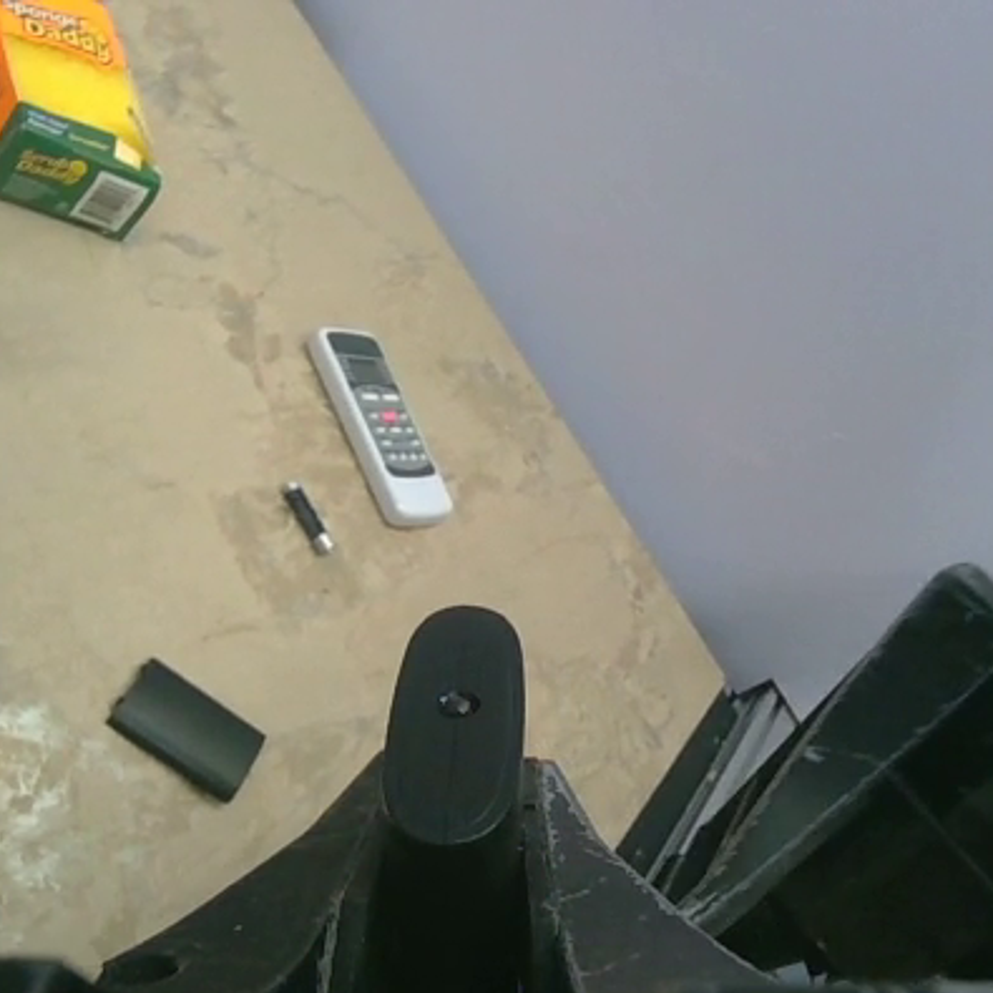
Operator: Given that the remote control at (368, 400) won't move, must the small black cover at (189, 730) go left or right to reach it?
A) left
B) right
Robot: B)
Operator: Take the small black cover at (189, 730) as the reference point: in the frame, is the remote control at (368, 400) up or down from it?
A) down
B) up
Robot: B)
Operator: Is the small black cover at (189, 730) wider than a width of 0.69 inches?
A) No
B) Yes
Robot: B)
